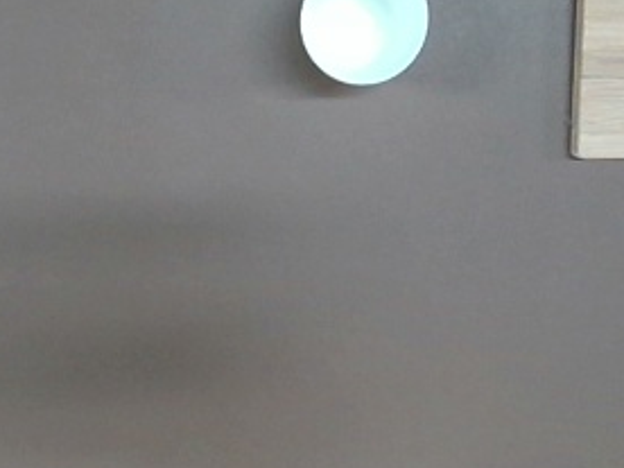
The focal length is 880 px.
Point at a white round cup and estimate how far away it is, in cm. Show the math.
Location: (365, 7)
Endpoints: (301, 19), (428, 19)
Apparent size = 428 − 301 = 127 px
Actual size ≈ 7.8 cm
Depth = focal length × actual size ÷ apparent size = 880 × 7.8 ÷ 127 = 54.0 cm
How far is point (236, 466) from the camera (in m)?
0.657
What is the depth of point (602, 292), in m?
0.626
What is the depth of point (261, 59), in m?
0.604
